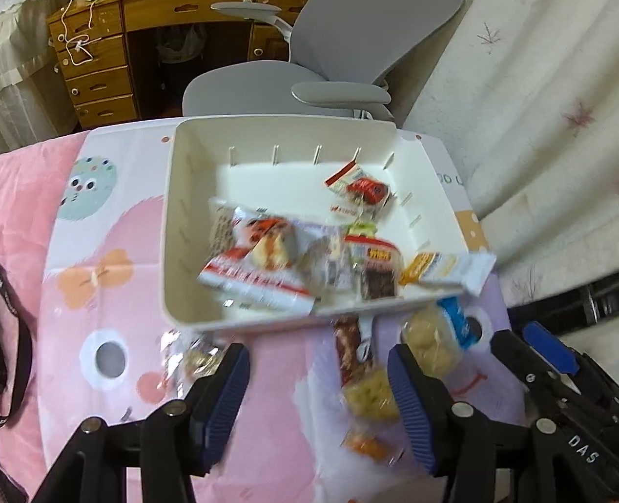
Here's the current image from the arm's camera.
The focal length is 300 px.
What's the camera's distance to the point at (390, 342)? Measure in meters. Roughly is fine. 0.34 m
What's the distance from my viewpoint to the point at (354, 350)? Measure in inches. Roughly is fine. 12 in
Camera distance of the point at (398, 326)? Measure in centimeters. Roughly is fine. 35 cm
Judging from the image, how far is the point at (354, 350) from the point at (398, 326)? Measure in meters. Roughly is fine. 0.08 m
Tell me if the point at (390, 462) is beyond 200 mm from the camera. Yes
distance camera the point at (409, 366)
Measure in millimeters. 102 mm
